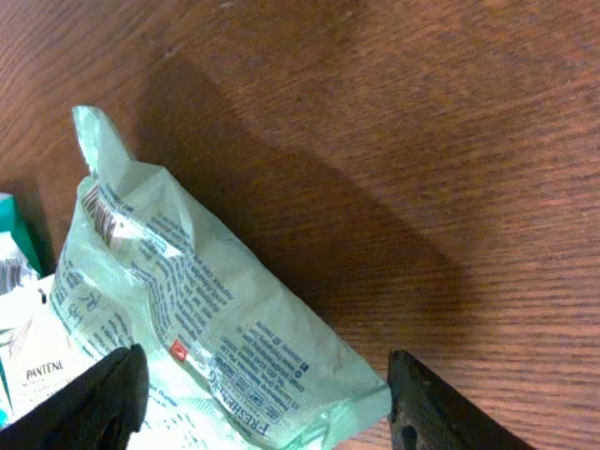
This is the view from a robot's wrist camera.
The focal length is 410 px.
**The distance from the gripper fingertips to the packet seen at (264, 385) is what? I need it in inches. Reply in plain English.**
Distance from the fingertips to the packet seen at (264, 385): 0.3 inches.

